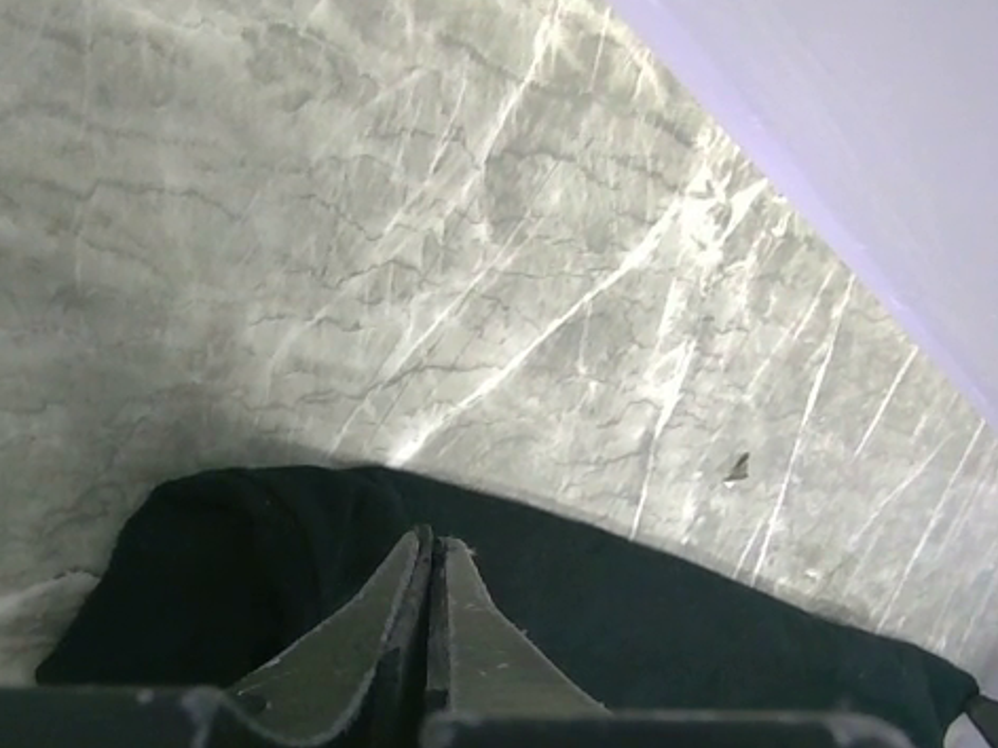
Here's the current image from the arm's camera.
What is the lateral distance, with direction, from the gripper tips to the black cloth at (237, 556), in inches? Probably 1.5 in left.
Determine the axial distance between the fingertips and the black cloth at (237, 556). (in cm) Approximately 0.6 cm.
